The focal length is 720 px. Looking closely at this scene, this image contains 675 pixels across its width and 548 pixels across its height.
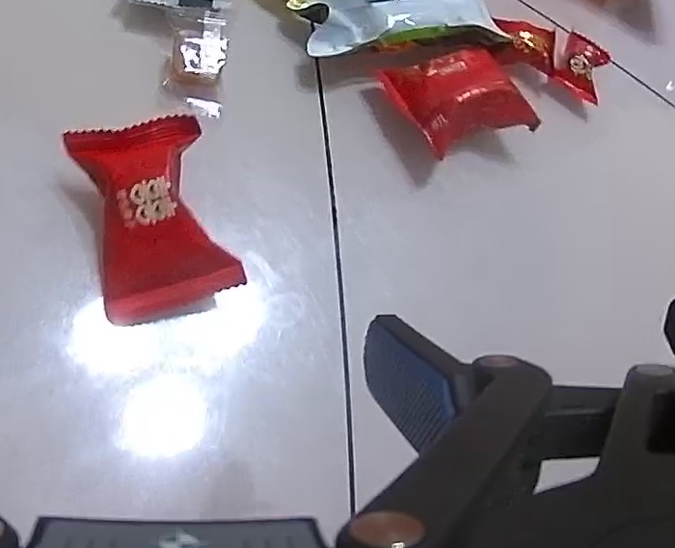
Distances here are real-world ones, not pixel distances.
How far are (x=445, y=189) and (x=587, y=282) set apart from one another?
3.27 inches

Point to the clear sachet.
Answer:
(197, 56)

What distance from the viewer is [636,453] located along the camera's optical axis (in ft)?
0.260

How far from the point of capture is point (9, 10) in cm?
27.2

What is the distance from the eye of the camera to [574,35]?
37.1 centimetres

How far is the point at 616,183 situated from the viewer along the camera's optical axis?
0.359 meters

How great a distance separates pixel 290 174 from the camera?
11.39 inches

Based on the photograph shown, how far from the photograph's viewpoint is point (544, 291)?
0.312 m

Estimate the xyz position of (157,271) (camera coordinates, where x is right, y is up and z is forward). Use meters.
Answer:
(-0.060, 0.001, 0.235)

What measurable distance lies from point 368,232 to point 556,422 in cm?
19.9

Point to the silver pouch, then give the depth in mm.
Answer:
(399, 7), 312 mm

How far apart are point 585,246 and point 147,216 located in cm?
21.0

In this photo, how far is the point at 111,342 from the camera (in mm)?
237

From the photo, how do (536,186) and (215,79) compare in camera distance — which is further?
(536,186)

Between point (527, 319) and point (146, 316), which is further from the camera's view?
point (527, 319)

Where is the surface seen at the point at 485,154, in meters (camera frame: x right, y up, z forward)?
(0.071, 0.054, 0.333)

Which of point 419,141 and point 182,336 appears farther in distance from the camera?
point 419,141

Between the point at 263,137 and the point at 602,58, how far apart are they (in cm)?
20.4

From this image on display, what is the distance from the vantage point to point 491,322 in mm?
297

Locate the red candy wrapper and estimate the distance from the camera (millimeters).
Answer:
[153,220], 230 millimeters
